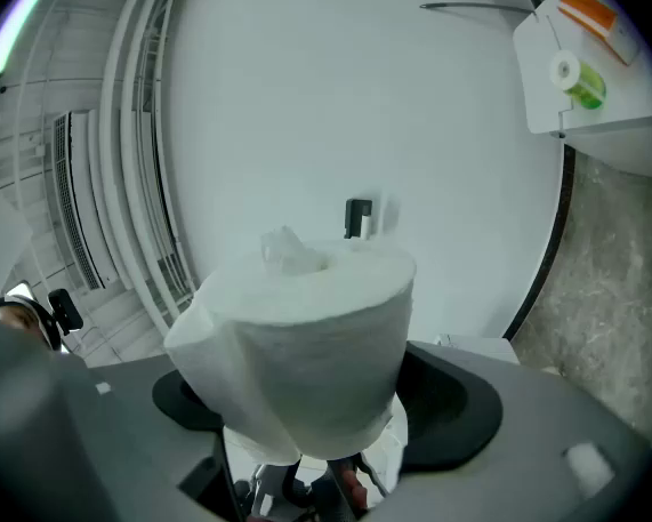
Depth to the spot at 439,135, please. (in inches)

Close to 19.4 inches.

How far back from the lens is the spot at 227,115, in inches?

It's about 26.4 inches away.

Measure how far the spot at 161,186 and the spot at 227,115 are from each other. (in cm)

approx 92.2 centimetres

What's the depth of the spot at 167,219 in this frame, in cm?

That's 113.5 centimetres.

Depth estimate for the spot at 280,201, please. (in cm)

Maybe 81.9 centimetres.

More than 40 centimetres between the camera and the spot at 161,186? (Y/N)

Y

